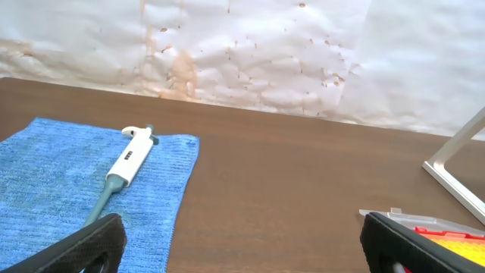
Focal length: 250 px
The lateral correction needed for the blue cloth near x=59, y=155 is to the left.
The depth of the blue cloth is 36 centimeters.
